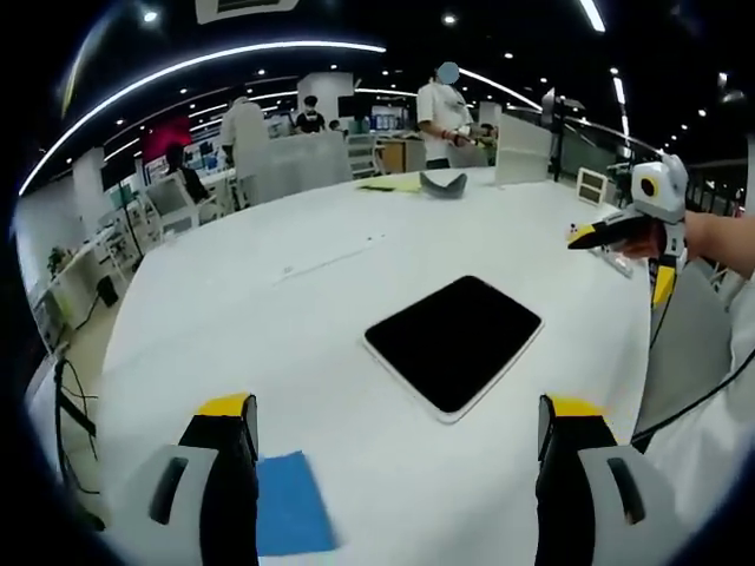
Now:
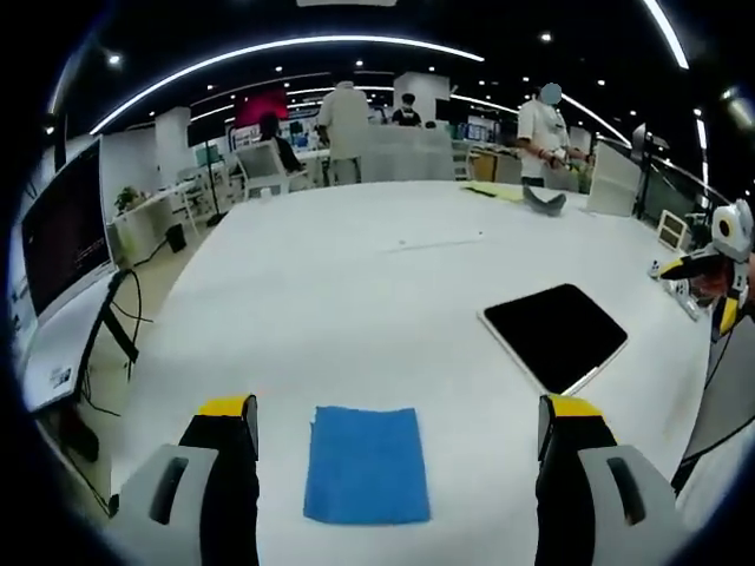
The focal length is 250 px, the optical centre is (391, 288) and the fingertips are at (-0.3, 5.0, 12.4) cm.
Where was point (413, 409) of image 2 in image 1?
[301, 451]
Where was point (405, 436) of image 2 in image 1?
[298, 478]
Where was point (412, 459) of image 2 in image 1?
[307, 498]
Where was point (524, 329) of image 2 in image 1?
[411, 343]
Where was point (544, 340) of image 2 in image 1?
[434, 351]
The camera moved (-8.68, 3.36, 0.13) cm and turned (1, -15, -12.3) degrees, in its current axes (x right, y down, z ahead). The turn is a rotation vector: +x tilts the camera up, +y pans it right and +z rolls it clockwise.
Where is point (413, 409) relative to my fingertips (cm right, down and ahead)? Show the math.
In image 1: (301, 451)
Lens distortion: too large to triangulate
Estimated depth ~ 20.7 cm
Right of the camera ~ 2.0 cm
Down from the camera ~ 11.0 cm
Offset = (right, down, depth) - fingertips = (2.0, 11.0, 20.7) - (-0.3, 5.0, 12.4) = (2.3, 6.0, 8.3) cm
Between the fingers? no
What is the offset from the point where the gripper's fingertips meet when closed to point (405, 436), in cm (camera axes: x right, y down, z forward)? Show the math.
In image 1: (298, 478)
Lens distortion: too large to triangulate
Estimated depth ~ 18.4 cm
Right of the camera ~ 1.2 cm
Down from the camera ~ 12.5 cm
Offset = (right, down, depth) - fingertips = (1.2, 12.5, 18.4) - (-0.3, 5.0, 12.4) = (1.5, 7.5, 6.0) cm
Between the fingers? no
